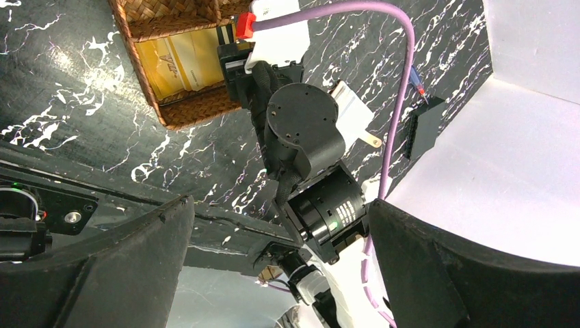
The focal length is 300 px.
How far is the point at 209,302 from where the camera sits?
742 millimetres

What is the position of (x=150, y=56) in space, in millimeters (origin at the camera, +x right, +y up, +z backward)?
(-167, 138, -365)

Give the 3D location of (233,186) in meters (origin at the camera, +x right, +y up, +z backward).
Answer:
(-0.099, -0.037, -0.574)

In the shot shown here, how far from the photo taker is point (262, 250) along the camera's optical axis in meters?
0.746

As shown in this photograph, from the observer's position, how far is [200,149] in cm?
49.0

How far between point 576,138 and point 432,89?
38.1 cm

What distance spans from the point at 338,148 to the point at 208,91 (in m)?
0.266

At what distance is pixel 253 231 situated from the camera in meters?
0.687

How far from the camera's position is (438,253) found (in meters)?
0.082

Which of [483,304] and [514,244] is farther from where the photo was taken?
[514,244]

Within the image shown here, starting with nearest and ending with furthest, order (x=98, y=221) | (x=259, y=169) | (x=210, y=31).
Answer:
1. (x=210, y=31)
2. (x=98, y=221)
3. (x=259, y=169)

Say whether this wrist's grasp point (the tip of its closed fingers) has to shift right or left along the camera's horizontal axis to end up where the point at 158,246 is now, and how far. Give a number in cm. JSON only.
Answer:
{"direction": "left", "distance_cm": 4.4}

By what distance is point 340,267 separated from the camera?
0.318 m

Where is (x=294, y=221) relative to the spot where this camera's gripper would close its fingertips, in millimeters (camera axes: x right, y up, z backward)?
(12, -35, -138)

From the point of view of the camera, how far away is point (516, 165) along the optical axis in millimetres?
796

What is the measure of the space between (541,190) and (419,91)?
41.0 centimetres

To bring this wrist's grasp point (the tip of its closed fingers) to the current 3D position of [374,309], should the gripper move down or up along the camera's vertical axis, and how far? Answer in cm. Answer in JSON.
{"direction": "down", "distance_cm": 16.3}

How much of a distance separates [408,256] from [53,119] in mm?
422

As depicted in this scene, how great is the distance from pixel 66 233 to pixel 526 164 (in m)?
1.044

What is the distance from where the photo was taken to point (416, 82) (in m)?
0.697

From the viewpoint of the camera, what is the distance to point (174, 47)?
1.221 feet

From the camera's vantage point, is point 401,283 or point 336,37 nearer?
point 401,283

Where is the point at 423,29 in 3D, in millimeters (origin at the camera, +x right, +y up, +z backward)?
(293, 291, -618)

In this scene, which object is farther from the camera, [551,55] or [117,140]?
[551,55]

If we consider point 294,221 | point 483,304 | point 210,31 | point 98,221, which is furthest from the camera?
point 98,221

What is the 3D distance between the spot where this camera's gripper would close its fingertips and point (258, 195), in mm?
481
